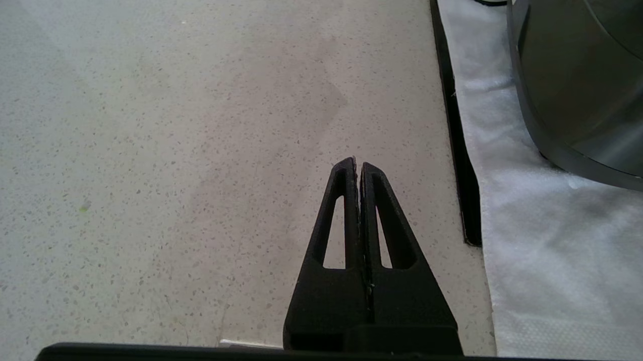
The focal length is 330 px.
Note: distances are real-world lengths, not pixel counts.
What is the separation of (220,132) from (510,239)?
0.329 meters

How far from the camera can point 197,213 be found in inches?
12.91

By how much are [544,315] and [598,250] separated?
0.286 feet

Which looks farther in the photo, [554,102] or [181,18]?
[181,18]

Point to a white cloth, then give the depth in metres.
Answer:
(548,250), 0.305 metres

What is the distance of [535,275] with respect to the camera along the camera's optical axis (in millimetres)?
296

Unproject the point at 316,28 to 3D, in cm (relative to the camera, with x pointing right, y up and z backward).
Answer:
(-0.8, 23.1, -50.2)

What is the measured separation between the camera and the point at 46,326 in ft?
0.897

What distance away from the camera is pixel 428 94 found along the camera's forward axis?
1.404ft

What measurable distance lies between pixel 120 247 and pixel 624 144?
449mm

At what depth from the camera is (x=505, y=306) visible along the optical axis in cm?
28.5

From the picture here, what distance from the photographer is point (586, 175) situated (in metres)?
0.301

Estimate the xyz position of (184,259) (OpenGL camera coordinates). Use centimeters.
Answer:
(-12.7, -7.3, -30.4)

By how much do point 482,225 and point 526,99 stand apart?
0.128 metres

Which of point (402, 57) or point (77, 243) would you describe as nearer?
point (77, 243)

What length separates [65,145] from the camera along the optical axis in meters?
0.375

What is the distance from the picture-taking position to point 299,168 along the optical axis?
1.176 feet

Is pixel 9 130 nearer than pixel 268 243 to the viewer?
No
